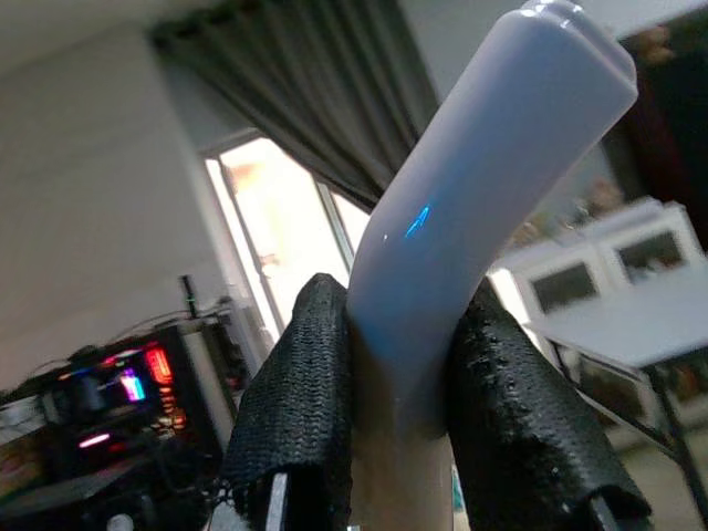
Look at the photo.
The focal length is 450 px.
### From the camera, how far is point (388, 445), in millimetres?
80 mm.

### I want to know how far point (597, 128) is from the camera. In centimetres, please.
7.1 cm.

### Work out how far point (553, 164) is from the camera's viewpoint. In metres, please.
0.071 m.

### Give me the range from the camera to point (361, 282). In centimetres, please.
7.6 cm.

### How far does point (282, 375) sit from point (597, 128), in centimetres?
6.1 cm.

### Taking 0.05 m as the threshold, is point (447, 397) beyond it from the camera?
Yes.

